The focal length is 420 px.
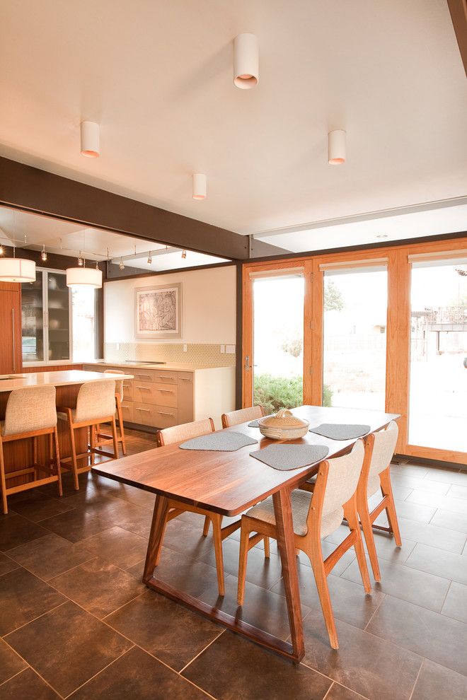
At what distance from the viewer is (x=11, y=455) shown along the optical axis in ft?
12.5

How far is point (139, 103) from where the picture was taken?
2.38m

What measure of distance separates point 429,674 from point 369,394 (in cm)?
330

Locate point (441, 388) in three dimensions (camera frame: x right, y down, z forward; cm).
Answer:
(218, 41, 441)

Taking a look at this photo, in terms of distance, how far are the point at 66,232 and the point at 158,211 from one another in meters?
1.78

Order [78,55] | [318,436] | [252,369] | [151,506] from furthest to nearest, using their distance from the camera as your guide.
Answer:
[252,369], [151,506], [318,436], [78,55]

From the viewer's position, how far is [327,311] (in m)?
5.04

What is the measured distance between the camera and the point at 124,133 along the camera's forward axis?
273cm

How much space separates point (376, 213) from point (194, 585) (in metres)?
3.93

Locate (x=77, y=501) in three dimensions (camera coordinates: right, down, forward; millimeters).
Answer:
(-1303, 1268, 3504)

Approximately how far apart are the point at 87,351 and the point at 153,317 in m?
1.73

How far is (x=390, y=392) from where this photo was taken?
4.64m

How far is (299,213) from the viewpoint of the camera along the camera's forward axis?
4555mm

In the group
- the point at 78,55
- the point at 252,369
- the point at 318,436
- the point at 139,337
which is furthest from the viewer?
the point at 139,337

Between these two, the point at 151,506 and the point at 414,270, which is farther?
the point at 414,270

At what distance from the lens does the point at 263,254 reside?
5562 mm

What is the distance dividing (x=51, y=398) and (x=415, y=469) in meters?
3.58

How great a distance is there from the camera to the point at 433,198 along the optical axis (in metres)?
4.01

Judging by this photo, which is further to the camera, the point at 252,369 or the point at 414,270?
the point at 252,369

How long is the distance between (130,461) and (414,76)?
2.40m

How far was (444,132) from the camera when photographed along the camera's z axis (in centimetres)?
270

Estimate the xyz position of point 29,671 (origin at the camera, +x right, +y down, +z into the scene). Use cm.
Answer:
(-84, 132, 172)

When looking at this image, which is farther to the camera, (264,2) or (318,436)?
(318,436)
